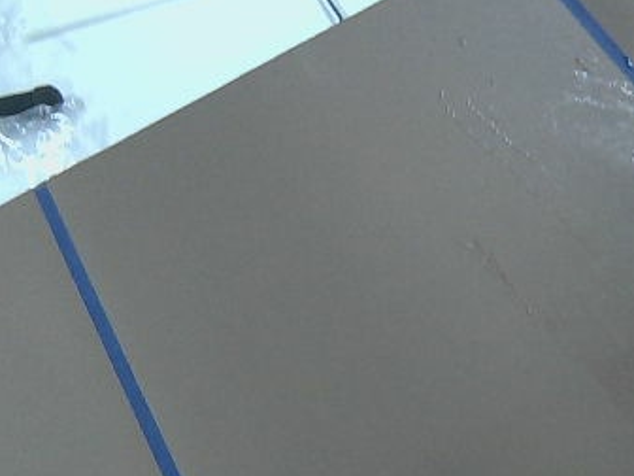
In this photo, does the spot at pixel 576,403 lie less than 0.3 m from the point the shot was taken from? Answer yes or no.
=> no
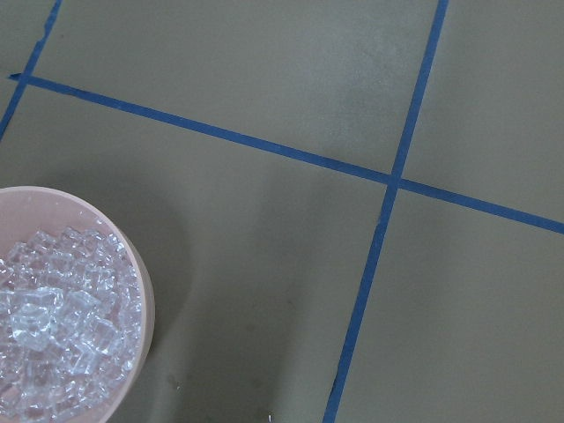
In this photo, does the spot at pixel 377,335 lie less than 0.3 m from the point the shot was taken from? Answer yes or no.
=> no
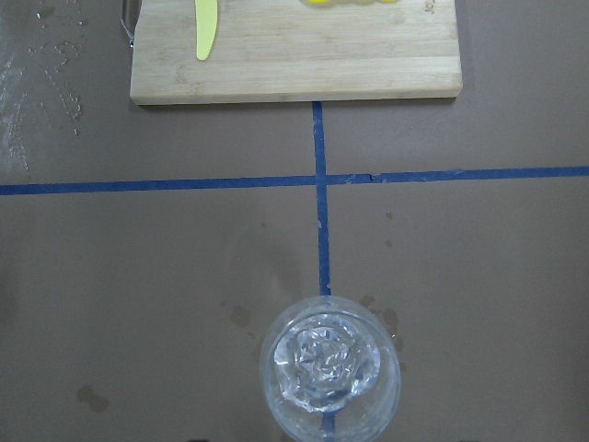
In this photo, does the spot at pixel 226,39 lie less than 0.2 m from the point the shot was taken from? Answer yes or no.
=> no
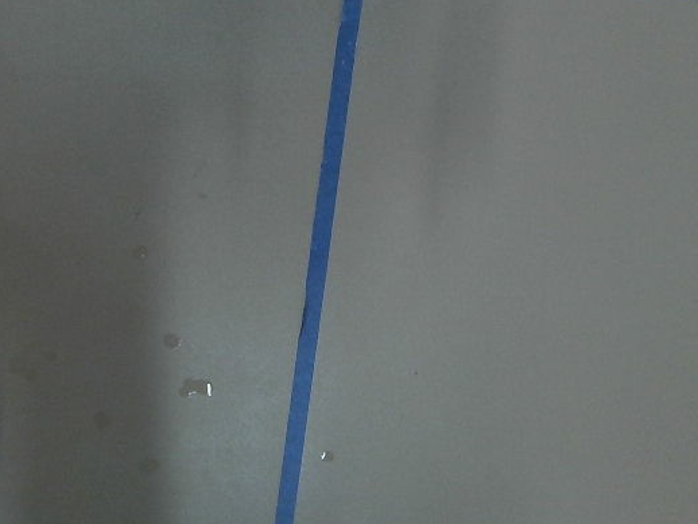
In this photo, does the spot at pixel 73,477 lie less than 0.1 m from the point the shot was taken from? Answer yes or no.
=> no
